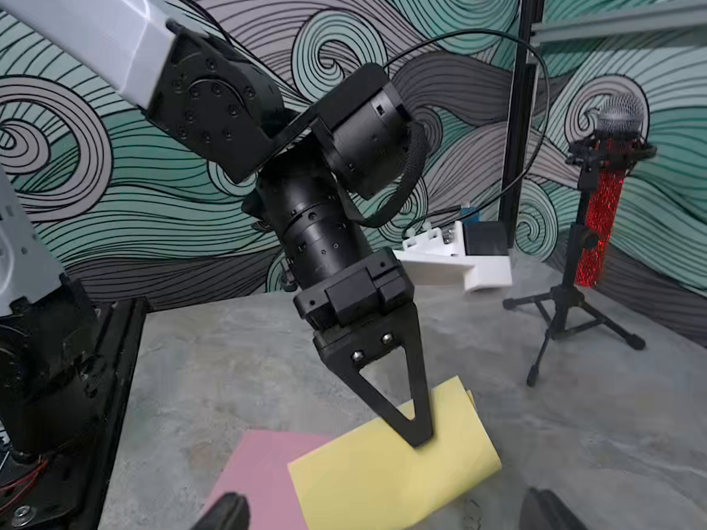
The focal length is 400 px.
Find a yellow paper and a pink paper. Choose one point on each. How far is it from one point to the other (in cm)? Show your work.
Yellow paper: at (369, 484), depth ≈ 24.7 cm
Pink paper: at (254, 475), depth ≈ 37.5 cm
Difference across the image ≈ 12.1 cm
Depth difference = 37.5 − 24.7 = 12.8 cm
Distance = √(difference across the image² + depth difference²) = √(12.1² + 12.8²) = 17.6 cm
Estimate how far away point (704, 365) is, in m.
0.507
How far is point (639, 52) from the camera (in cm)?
60.1
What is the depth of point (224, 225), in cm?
69.8
